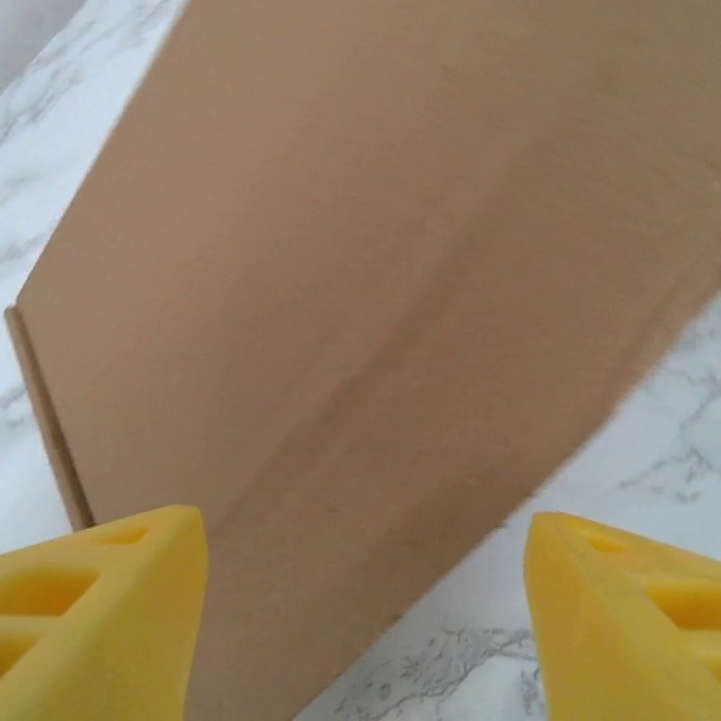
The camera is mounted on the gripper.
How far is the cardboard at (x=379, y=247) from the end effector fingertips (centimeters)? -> Around 7.3 cm to the cardboard at (x=379, y=247).
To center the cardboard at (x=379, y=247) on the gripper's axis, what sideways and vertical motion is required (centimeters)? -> Shift 0.2 cm right and 2.6 cm up.
